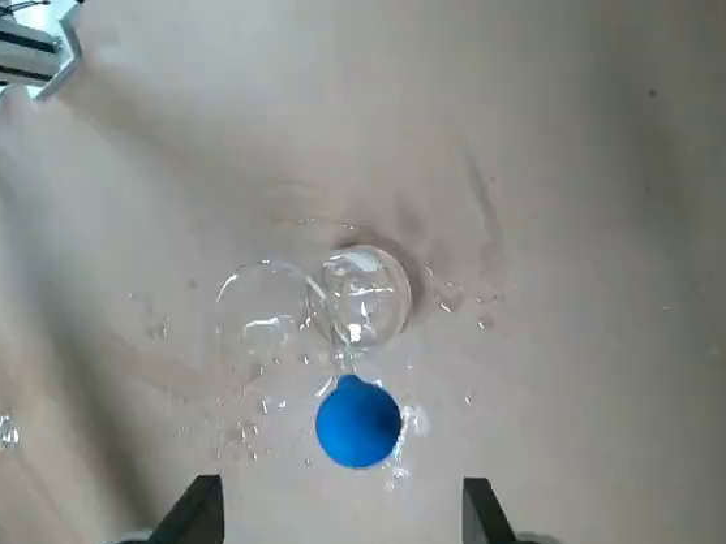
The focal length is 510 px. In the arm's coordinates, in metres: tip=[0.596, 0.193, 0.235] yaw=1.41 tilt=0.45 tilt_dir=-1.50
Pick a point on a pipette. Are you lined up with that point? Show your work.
Pipette: pixel (359, 421)
Spot straight below the gripper: (391, 442)
Error right in the picture ≈ -0.011 m
Error up in the picture ≈ 0.008 m
Picture right, in the arm's axes = (cos(yaw), sin(yaw)) = (cos(1.41), sin(1.41)) = (0.160, 0.987)
Picture up, in the arm's axes = (-sin(yaw), cos(yaw)) = (-0.987, 0.160)
Move = error right × picture right + error up × picture up = -0.011 × (0.160, 0.987) + 0.008 × (-0.987, 0.160) = (-0.010, -0.010) m
New position = tip + move = (0.596, 0.193) + (-0.010, -0.010) = (0.586, 0.183) m
Distance to move = √((-0.010)² + (-0.010)²) = 0.014 m
Lined up (within 0.02 m)? 0.014 < 0.02, so yes
